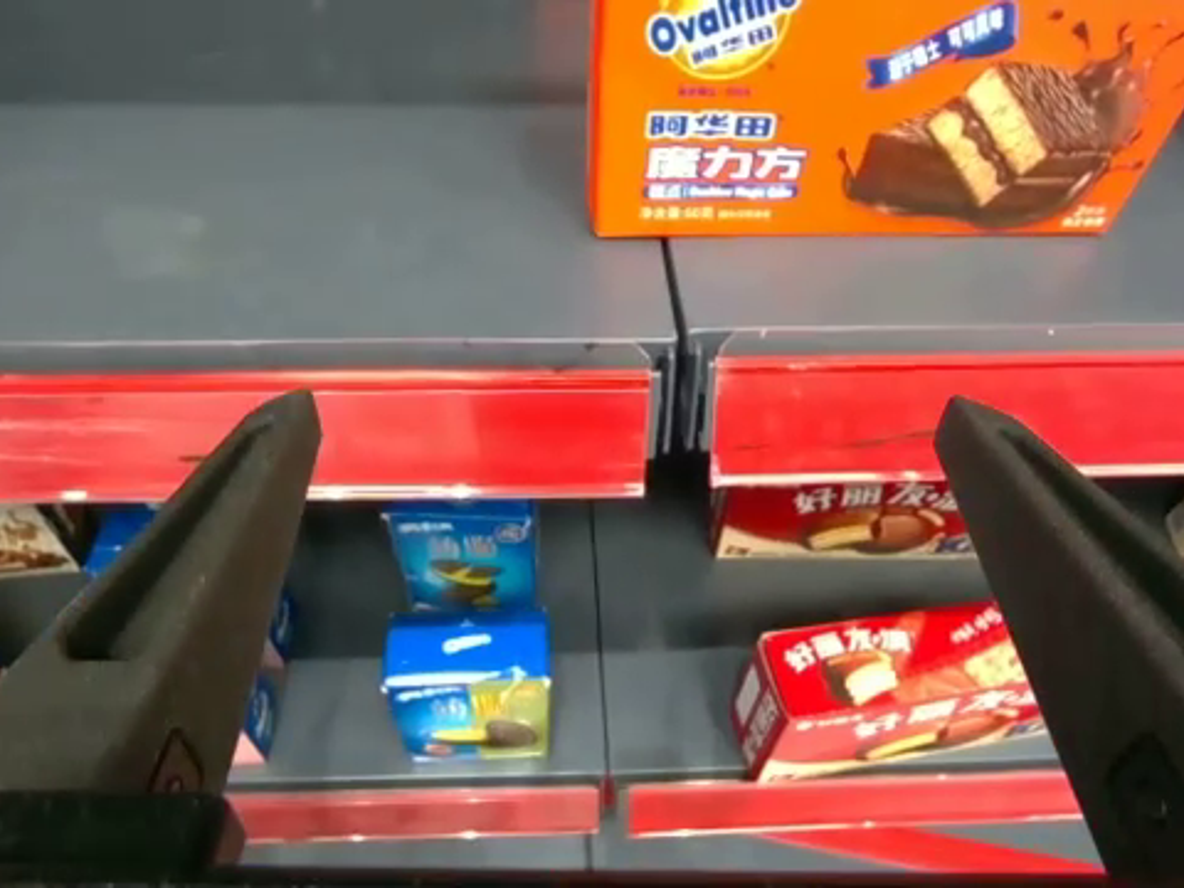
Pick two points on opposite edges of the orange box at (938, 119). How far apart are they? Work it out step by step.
Real span: about 17.6 cm
Edges: (590, 119), (1180, 119)
Span in the image = 1180 - 590 = 590 px
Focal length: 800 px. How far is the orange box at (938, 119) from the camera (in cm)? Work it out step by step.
Distance from the camera = focal length * real span / span in the image = 800 * 17.6 / 590 = 23.9 cm
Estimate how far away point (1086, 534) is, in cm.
9.4
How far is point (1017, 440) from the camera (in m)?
0.108
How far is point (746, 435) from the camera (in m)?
0.241
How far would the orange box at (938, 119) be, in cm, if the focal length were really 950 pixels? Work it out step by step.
Distance from the camera = focal length * real span / span in the image = 950 * 17.6 / 590 = 28.3 cm
